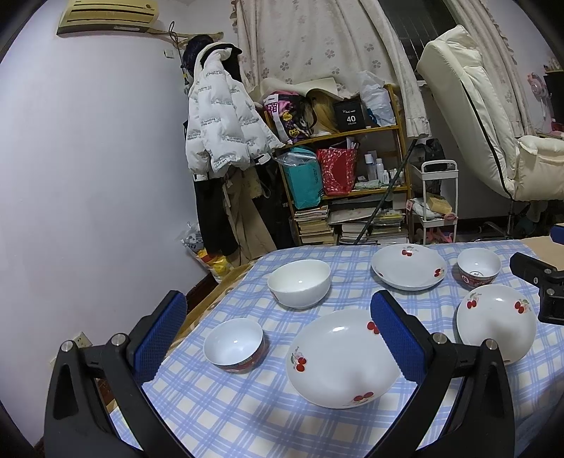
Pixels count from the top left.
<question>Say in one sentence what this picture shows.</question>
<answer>Several white plates and bowls are set out on a table with a checked cloth in a cluttered room, with black and blue grippers in the foreground.</answer>
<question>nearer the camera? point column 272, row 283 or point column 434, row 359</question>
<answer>point column 434, row 359</answer>
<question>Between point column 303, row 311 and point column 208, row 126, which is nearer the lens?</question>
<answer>point column 303, row 311</answer>
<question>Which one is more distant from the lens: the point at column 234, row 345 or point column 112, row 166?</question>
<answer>point column 112, row 166</answer>
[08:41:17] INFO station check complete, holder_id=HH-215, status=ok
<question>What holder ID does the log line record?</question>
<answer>HH-215</answer>
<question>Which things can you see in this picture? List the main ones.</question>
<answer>Plates, bowls, checked tablecloth, shelves, bags, jackets, curtains, white cart, air conditioner, grippers</answer>
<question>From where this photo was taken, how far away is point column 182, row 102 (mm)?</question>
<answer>1239</answer>
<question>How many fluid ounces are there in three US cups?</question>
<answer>24 fluid ounces</answer>
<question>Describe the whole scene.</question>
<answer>A table covered with a blue and white checked cloth holds white plates decorated with red cherries and a few bowls. Behind it are hanging clothes, a shelf packed with bags and stacked papers, and a small white cart. Black gripper parts with blue pads reach in from the bottom and right edges, and an air conditioner is mounted high on the left wall.</answer>
